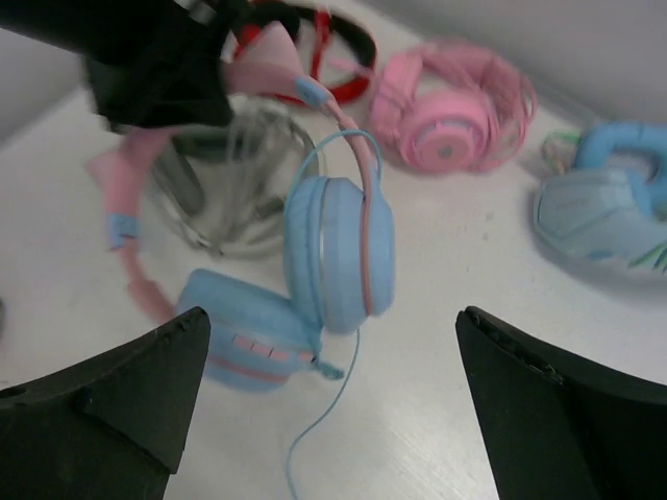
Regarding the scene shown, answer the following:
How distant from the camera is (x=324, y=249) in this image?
0.194 m

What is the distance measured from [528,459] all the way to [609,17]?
1.906 feet

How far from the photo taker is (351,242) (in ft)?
0.641

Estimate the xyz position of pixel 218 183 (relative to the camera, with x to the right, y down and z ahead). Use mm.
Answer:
(-150, -86, 512)

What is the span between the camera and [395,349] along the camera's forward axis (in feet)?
1.406

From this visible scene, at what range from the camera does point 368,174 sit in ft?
0.722

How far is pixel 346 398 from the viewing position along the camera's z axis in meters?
0.412

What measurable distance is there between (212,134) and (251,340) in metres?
0.323

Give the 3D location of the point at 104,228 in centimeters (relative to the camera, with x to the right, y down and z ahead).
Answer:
(-28.4, -2.9, 49.5)

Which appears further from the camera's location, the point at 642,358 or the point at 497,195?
the point at 497,195

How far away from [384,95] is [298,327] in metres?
0.324

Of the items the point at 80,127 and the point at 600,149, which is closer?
the point at 600,149

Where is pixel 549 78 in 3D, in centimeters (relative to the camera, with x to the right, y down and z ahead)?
(30.2, -24.9, 58.0)

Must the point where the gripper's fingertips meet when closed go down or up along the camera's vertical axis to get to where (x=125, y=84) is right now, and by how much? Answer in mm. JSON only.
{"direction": "up", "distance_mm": 106}

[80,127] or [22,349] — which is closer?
[22,349]

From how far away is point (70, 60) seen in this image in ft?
2.090

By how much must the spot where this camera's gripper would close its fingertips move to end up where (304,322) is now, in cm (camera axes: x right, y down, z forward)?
(-1.5, 1.2, 5.9)

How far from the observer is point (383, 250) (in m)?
0.197

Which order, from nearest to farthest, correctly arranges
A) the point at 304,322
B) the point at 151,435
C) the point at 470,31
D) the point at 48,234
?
the point at 151,435
the point at 304,322
the point at 48,234
the point at 470,31

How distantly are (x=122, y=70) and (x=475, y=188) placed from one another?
40.8 centimetres

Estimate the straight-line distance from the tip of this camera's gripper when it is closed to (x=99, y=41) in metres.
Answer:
0.158

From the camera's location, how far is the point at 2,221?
0.504 m

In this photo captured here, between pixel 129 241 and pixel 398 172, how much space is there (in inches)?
13.39

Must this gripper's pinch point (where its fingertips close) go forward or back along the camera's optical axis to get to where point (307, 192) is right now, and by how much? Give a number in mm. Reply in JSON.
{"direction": "forward", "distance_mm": 56}

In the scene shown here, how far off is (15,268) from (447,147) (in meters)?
0.520

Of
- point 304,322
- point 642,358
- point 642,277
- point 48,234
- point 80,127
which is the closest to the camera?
point 304,322

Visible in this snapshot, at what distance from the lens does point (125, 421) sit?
0.089 m
